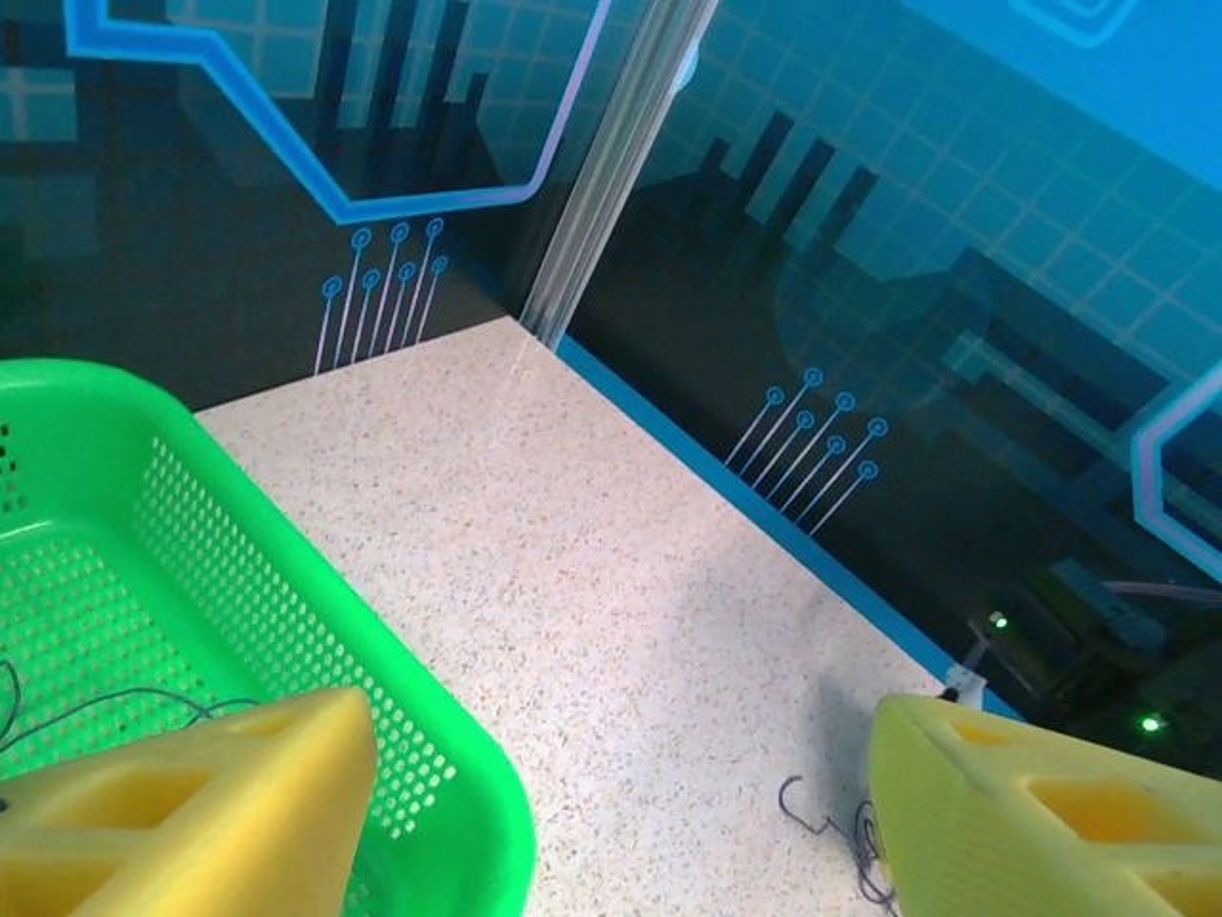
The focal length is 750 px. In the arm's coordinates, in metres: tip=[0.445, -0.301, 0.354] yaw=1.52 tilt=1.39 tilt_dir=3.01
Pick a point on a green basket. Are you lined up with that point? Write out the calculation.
Green basket: at (155, 572)
Going straight down, the gripper lands: below the image
Error right in the image ~ -0.153 m
Error up in the image ~ 0.233 m
Image right, in the arm's axes = (cos(yaw), sin(yaw)) = (cos(1.52), sin(1.52)) = (0.051, 0.999)
Image up, in the arm's axes = (-sin(yaw), cos(yaw)) = (-0.999, 0.051)
Move = error right * image right + error up * image up = -0.153 * (0.051, 0.999) + 0.233 * (-0.999, 0.051) = (-0.241, -0.141) m
Target = tip + move = (0.445, -0.301) + (-0.241, -0.141) = (0.204, -0.442) m
Length of the move = sqrt((-0.241)**2 + (-0.141)**2) = 0.279 m
Lined up (within 0.02 m)? 0.279 >= 0.02, so no
